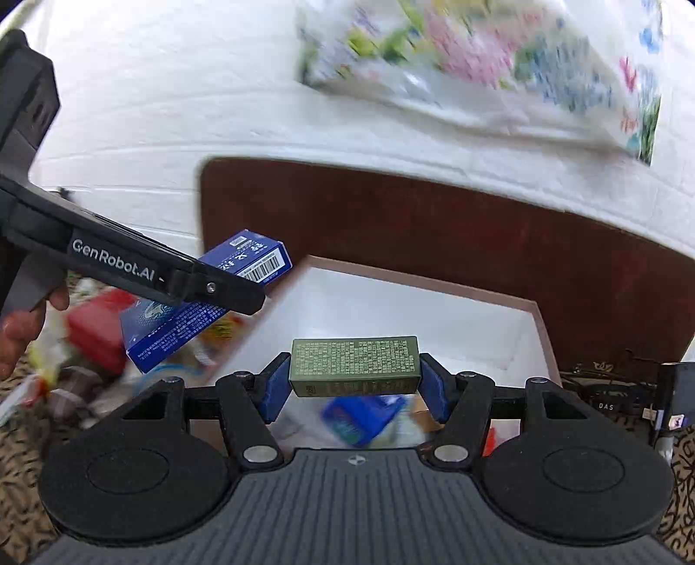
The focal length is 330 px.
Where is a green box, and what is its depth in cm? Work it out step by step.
Location: (355, 366)
Edge pixels: (290, 368), (419, 365)
Span in the image = √((419 - 290)² + (368 - 365)²) = 129 px
Actual span ≈ 4.6 cm
Depth = focal length × actual span / span in the image = 330 × 4.6 / 129 = 11.8 cm
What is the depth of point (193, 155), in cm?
36.9
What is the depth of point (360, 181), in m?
0.324
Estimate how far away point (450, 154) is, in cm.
30.6
